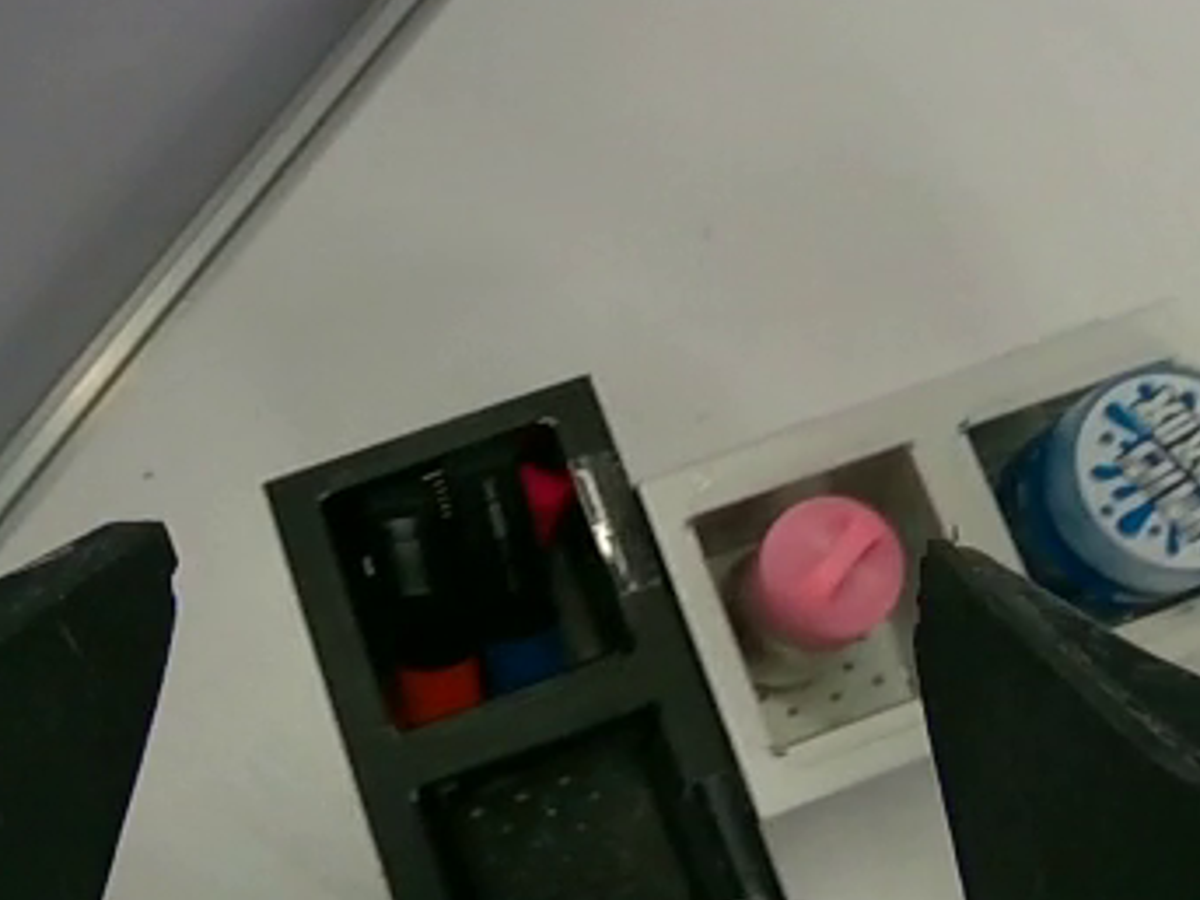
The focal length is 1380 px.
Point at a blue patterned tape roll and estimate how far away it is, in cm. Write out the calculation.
Pixel: (1145, 488)
Edges: (1098, 385), (1192, 593)
Size in the image = sqrt((1192 - 1098)**2 + (593 - 385)**2) = 228 px
Actual size ~ 6.4 cm
Depth = focal length * actual size / size in the image = 1380 * 6.4 / 228 = 38.7 cm
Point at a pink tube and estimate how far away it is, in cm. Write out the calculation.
Pixel: (820, 569)
Edges: (802, 648), (852, 498)
Size in the image = sqrt((852 - 802)**2 + (648 - 498)**2) = 158 px
Actual size ~ 4.6 cm
Depth = focal length * actual size / size in the image = 1380 * 4.6 / 158 = 40.2 cm
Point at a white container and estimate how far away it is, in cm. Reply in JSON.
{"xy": [848, 754], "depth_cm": 40.1}
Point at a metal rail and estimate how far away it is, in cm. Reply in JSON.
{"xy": [313, 120], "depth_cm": 60.7}
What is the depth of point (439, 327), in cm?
56.9
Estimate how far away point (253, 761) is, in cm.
52.0
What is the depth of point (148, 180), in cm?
57.1
